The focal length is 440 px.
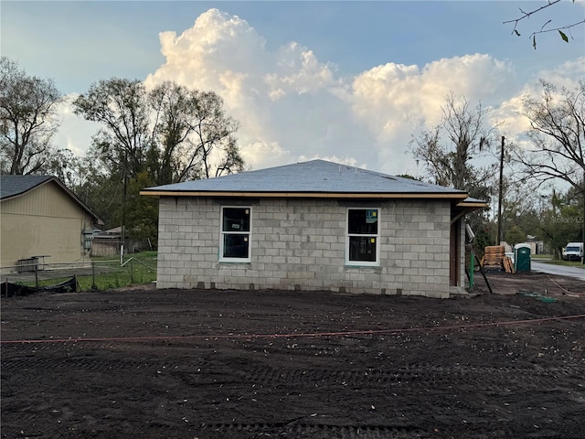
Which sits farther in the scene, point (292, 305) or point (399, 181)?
point (399, 181)

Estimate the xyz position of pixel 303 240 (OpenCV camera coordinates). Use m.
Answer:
(0.27, 0.53, 11.42)

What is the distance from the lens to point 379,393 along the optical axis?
4.64 meters

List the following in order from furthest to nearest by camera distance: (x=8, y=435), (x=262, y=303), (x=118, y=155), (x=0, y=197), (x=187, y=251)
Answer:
(x=118, y=155) → (x=0, y=197) → (x=187, y=251) → (x=262, y=303) → (x=8, y=435)

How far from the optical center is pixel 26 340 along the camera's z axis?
6629 mm

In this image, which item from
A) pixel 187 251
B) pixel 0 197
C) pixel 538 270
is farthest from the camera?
pixel 538 270

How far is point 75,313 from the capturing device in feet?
28.9

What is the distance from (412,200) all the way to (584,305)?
17.3 ft

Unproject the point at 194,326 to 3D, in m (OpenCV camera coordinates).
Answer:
(-1.69, 1.83, 7.62)

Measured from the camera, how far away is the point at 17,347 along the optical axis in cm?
627

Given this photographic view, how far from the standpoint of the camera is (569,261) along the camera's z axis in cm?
4047

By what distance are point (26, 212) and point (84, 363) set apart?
19237mm

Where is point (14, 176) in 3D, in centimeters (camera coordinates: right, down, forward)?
(-1476, -230, 2352)

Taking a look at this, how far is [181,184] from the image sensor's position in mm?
12523

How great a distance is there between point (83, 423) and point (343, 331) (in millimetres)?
4478

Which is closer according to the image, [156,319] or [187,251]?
[156,319]

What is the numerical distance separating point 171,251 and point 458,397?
886 centimetres

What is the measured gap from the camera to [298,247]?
11.4 meters

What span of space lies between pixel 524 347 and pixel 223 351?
457cm

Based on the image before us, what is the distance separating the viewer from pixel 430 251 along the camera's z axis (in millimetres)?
10953

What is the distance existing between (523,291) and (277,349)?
10.7 m

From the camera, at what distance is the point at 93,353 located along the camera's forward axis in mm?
5922

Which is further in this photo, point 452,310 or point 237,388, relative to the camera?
point 452,310
